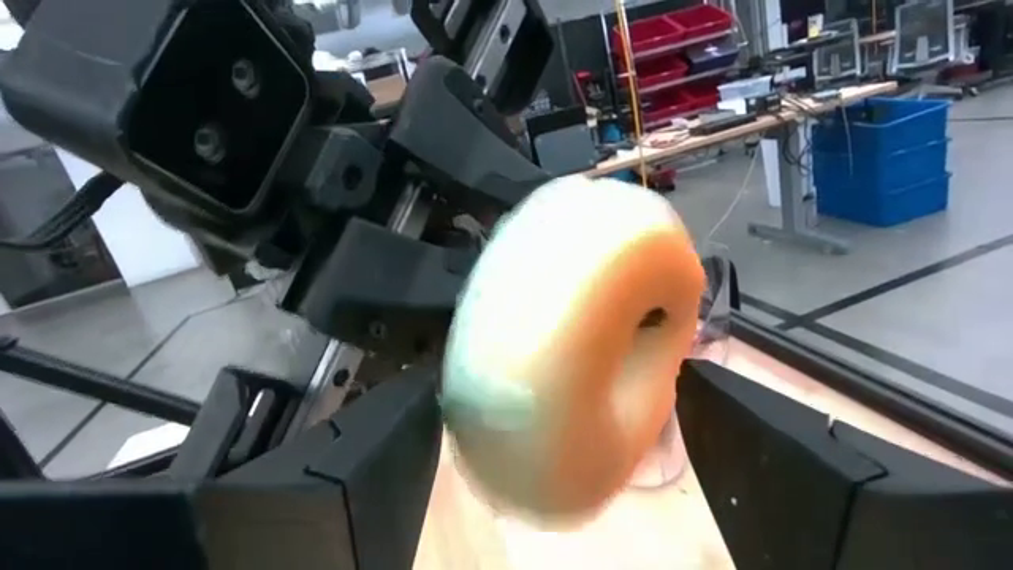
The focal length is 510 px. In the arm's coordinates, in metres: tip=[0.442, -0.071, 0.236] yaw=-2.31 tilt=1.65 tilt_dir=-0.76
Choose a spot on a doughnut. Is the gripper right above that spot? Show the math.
Doughnut: pixel (578, 349)
Spot straight below the gripper: (558, 373)
Gap right in the picture: about 0.005 m
Gap up in the picture: about -0.020 m, ignoring height (the point only appears above the landing spot because of the viewpoint)
Picture right, in the arm's axes = (cos(yaw), sin(yaw)) = (cos(-2.31), sin(-2.31)) = (-0.674, -0.739)
Picture up, in the arm's axes = (-sin(yaw), cos(yaw)) = (0.739, -0.674)
Move = gap right * picture right + gap up * picture up = 0.005 * (-0.674, -0.739) + (-0.020) * (0.739, -0.674) = (-0.018, 0.010) m
New position = tip + move = (0.442, -0.071) + (-0.018, 0.010) = (0.424, -0.061) m
Distance to move = sqrt((-0.018)^2 + 0.010^2) = 0.021 m
Lined up (within 0.02 m)? 0.021 >= 0.02, so no
